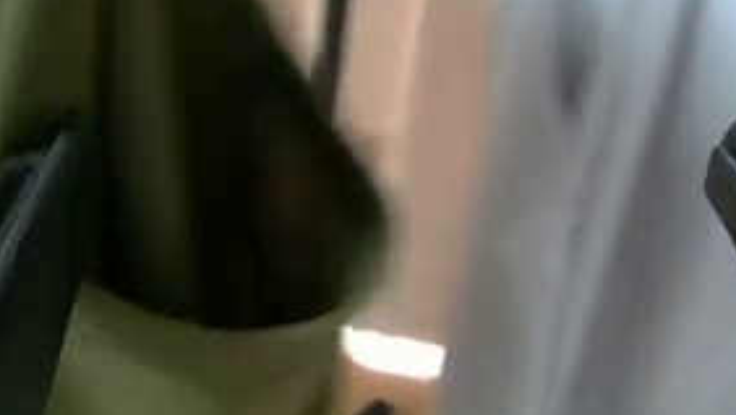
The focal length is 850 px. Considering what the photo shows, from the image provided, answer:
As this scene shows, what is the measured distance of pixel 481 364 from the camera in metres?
0.456

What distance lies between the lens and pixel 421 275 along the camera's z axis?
1219 mm

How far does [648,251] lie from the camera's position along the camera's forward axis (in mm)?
424

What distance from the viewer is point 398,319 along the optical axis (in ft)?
4.243

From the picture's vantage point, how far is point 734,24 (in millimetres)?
337

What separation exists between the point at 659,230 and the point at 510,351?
0.313 ft

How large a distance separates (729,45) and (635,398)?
0.239 metres

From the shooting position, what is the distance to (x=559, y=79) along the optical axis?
1.154ft

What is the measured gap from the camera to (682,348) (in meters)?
0.476

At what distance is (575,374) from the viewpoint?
476mm

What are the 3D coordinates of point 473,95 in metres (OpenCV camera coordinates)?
(0.122, -0.132, 0.995)

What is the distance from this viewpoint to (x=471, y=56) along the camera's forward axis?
96.1 centimetres

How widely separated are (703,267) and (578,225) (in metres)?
0.087

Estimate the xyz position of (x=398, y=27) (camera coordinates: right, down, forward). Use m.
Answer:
(0.033, -0.206, 0.965)

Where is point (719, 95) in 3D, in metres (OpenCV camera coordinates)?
(0.147, -0.047, 0.358)
